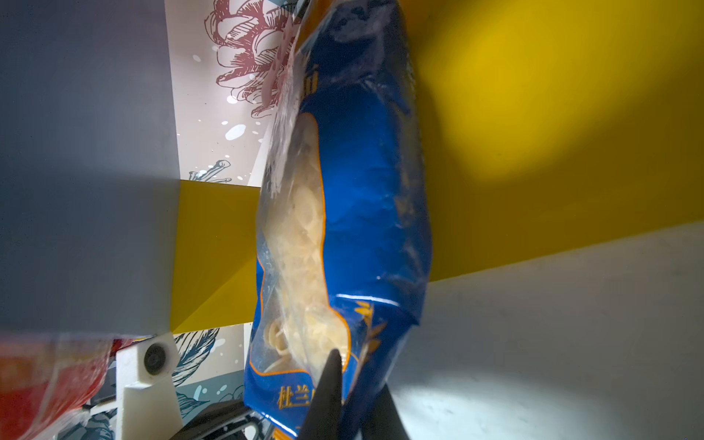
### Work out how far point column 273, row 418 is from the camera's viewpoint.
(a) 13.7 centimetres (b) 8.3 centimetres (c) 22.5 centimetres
(a) 13.7 centimetres

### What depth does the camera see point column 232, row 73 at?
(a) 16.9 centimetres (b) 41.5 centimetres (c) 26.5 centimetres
(b) 41.5 centimetres

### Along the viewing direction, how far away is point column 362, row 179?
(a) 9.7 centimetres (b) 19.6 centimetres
(a) 9.7 centimetres

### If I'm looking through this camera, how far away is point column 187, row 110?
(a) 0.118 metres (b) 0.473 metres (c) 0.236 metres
(b) 0.473 metres

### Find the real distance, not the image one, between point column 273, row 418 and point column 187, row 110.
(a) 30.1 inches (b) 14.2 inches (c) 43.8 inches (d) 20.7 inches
(d) 20.7 inches

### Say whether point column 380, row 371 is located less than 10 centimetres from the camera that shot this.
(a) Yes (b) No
(a) Yes

